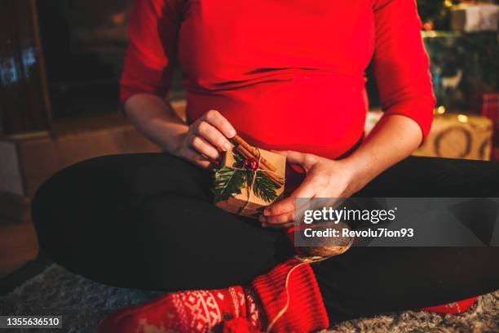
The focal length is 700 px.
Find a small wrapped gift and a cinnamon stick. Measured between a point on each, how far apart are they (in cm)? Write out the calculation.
Small wrapped gift: pixel (249, 179), depth ≈ 97.4 cm
Cinnamon stick: pixel (263, 167), depth ≈ 98.4 cm
Difference in the image plane ≈ 2.7 cm
Depth difference = 98.4 - 97.4 = 1.0 cm
Distance = √(difference in the image plane² + depth difference²) = √(2.7² + 1.0²) = 2.9 cm
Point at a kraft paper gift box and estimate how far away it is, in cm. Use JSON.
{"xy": [458, 137], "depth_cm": 193.9}
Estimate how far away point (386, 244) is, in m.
1.011
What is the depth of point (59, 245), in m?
0.950
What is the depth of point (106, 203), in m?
0.927
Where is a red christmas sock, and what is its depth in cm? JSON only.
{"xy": [453, 306], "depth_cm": 108.0}
